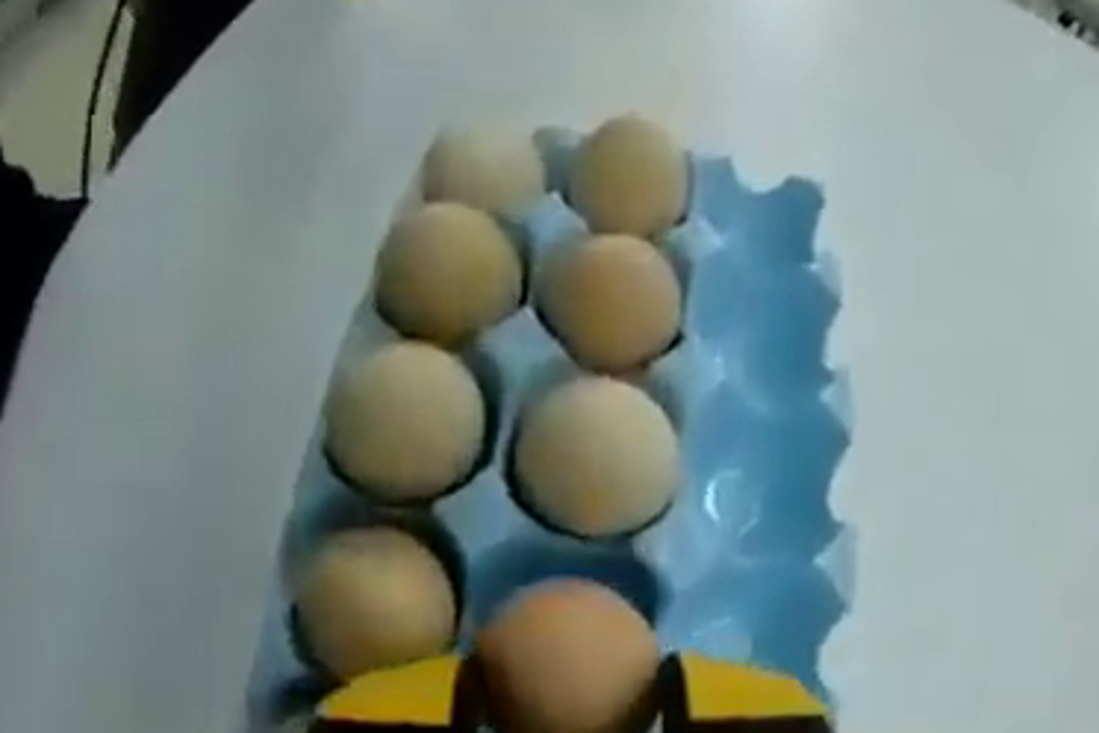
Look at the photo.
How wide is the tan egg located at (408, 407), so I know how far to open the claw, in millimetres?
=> About 39 mm
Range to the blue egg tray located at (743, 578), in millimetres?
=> About 151 mm
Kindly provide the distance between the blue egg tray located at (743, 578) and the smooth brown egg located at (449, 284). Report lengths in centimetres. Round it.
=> About 11 cm
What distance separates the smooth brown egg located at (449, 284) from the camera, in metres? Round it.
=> About 0.16 m
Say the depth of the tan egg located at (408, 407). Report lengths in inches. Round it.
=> About 6 in
